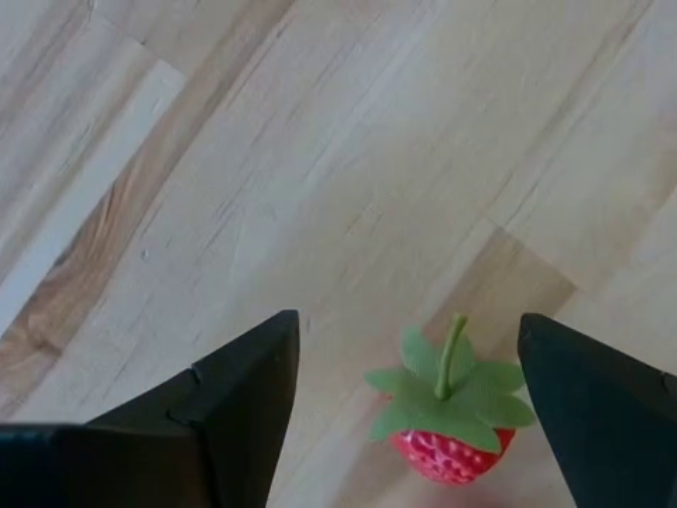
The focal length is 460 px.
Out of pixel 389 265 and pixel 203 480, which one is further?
pixel 389 265

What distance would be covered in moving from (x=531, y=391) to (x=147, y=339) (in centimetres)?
10.0

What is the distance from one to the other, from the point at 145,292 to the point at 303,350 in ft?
0.151

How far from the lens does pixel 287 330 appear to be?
0.094 metres

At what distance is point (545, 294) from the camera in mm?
133

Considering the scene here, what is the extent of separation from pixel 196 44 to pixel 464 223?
0.088 metres

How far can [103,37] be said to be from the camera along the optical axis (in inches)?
4.87

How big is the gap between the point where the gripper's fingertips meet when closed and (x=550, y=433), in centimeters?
3.7

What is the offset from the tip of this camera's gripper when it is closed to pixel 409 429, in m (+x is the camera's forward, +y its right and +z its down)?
(0.010, 0.002, 0.026)

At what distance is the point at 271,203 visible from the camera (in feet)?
0.420

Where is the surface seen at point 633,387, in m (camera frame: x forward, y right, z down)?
(0.065, 0.044, 0.020)

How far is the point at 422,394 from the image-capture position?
0.123 metres

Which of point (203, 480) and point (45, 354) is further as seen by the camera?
point (45, 354)

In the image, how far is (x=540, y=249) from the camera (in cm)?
13.2

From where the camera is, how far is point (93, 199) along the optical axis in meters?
0.126

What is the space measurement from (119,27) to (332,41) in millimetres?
56

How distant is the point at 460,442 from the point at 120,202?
11.0 centimetres

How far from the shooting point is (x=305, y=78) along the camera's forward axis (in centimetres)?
12.6

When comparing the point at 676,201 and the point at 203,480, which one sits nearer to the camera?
the point at 203,480

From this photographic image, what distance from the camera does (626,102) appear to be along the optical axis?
0.130 metres

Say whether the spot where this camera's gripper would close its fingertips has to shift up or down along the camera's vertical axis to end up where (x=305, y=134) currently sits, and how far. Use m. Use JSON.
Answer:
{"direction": "up", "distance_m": 0.053}

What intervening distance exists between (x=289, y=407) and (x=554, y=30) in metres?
0.125

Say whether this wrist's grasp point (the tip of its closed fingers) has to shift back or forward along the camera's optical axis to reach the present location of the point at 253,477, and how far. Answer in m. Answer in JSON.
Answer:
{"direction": "back", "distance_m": 0.031}

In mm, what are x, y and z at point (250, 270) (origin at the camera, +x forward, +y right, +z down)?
(129, -24, 5)

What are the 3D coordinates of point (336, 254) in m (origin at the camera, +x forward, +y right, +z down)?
(0.130, 0.000, 0.000)
